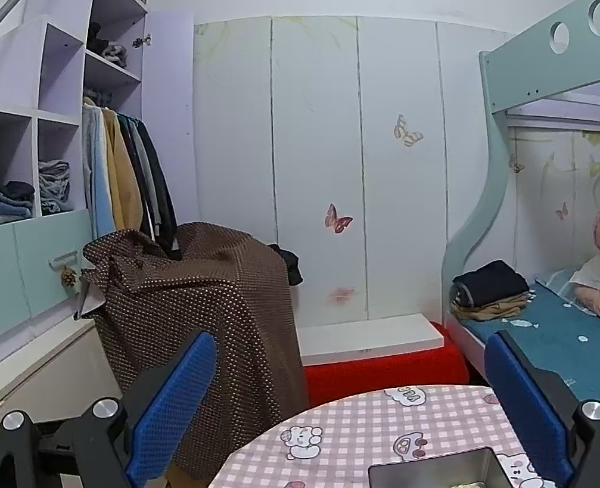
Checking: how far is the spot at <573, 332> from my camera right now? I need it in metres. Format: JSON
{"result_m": 1.103}
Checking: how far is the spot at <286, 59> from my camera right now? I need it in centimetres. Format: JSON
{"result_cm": 150.5}
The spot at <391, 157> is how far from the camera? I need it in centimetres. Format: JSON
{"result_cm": 157.3}
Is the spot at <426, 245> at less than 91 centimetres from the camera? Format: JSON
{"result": false}
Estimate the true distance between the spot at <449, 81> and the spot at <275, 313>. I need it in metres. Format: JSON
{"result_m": 1.303}
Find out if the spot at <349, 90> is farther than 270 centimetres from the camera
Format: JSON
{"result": false}
